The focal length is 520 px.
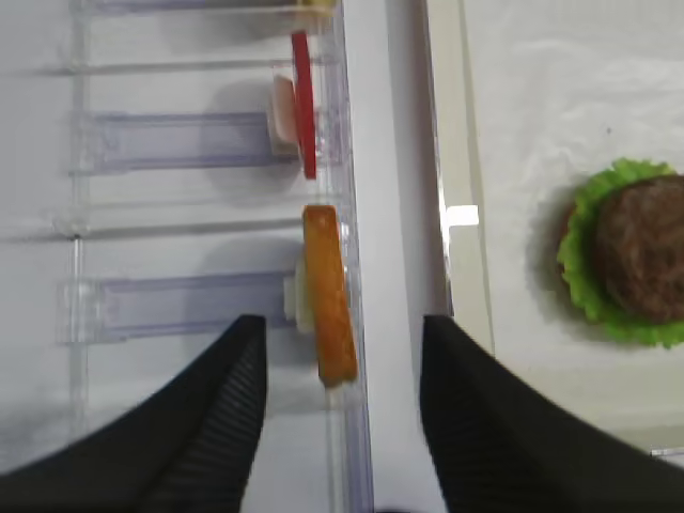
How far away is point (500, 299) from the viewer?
34.6 cm

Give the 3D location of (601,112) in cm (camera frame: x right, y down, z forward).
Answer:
(17.9, -8.3, 36.7)

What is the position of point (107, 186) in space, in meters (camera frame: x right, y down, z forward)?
(-0.154, -0.030, 0.345)

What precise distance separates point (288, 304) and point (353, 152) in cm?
11.7

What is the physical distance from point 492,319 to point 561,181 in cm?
10.6

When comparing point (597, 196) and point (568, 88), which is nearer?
point (597, 196)

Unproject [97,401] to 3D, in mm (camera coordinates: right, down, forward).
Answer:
(-152, 105, 327)

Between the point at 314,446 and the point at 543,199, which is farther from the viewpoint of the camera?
the point at 543,199

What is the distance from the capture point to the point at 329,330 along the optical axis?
24.7 cm

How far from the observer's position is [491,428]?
7.4 centimetres

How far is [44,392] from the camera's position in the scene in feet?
1.069

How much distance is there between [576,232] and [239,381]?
0.952 ft

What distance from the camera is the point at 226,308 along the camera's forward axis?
0.339 meters

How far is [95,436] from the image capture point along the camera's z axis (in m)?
0.069

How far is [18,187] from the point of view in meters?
0.341

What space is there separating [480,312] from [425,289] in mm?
38

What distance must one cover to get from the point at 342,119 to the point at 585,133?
16.8 cm

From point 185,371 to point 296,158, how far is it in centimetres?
27.6

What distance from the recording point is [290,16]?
0.367 m

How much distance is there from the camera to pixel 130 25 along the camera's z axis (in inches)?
14.18
